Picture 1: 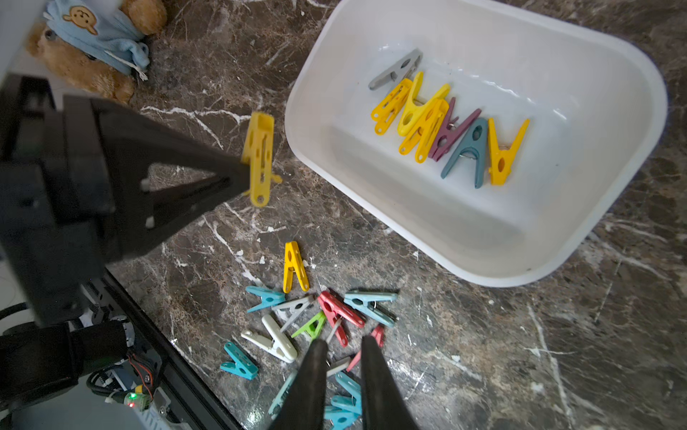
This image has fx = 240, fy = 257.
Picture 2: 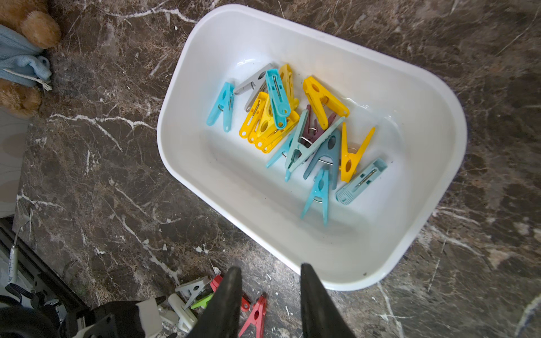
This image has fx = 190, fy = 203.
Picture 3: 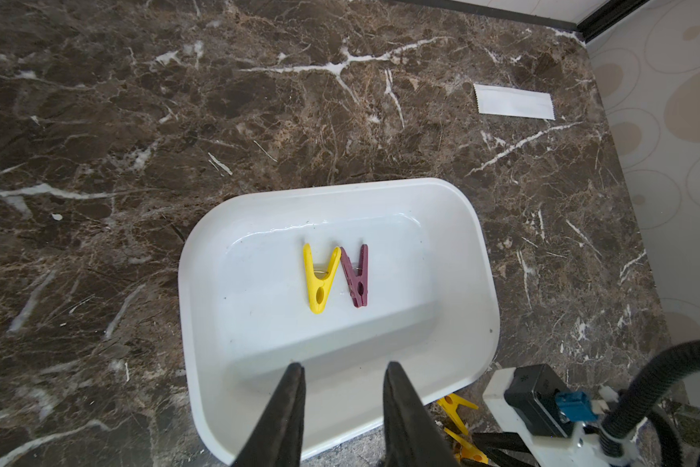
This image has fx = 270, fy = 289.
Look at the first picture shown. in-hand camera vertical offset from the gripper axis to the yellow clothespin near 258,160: up 46 mm
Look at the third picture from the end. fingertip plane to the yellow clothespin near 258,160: 93 mm
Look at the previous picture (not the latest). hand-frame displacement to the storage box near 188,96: left 94 mm; up 60 mm; forward 160 mm
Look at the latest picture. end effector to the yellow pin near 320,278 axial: 135 mm
